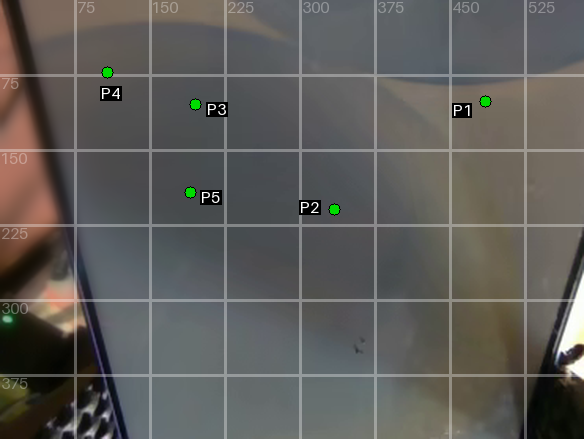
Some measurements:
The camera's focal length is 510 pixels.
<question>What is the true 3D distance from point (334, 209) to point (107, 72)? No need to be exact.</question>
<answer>Around 3 centimeters</answer>
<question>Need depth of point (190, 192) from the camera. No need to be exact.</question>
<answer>Around 7 centimeters</answer>
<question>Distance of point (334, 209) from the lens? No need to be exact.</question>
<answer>Around 7 centimeters</answer>
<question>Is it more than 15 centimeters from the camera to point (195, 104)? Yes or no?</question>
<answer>No</answer>
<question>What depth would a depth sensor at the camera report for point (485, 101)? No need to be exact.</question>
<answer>Around 6 centimeters</answer>
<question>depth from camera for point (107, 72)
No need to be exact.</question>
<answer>Around 6 centimeters</answer>
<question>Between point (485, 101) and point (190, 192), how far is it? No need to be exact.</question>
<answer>Around 4 centimeters</answer>
